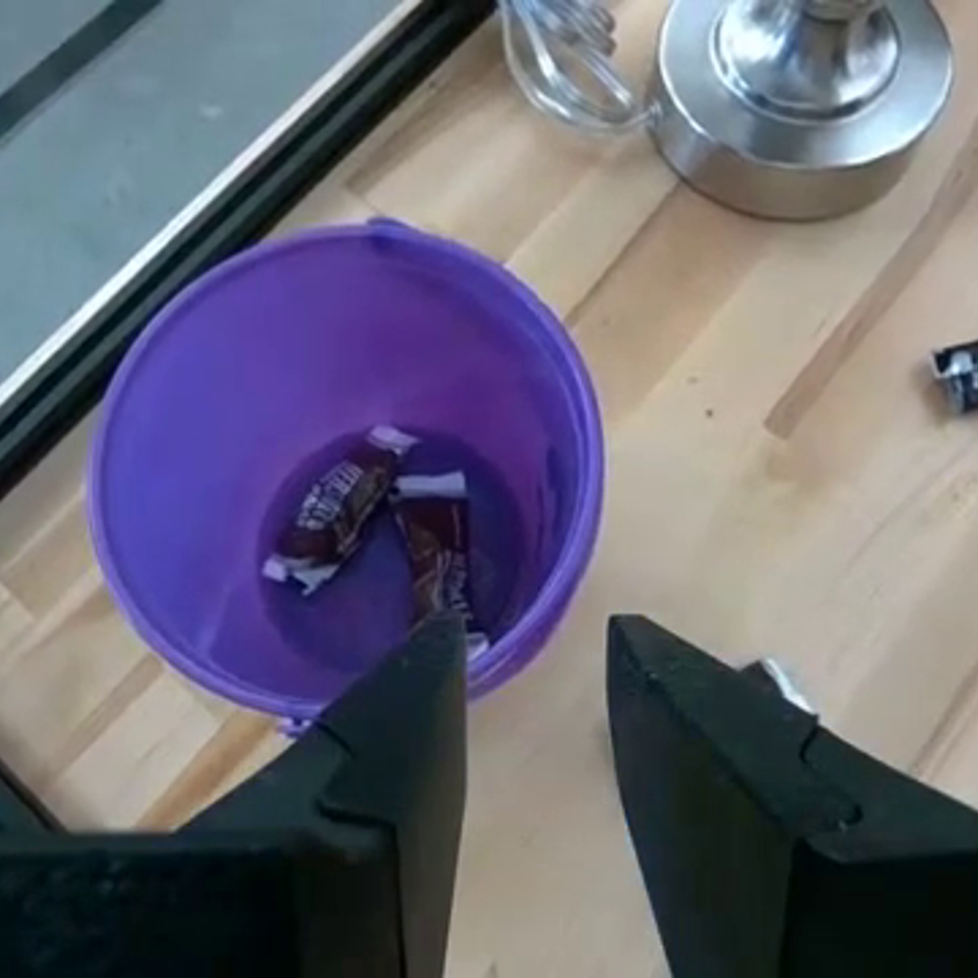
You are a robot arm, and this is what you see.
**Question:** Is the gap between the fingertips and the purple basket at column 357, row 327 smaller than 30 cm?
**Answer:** yes

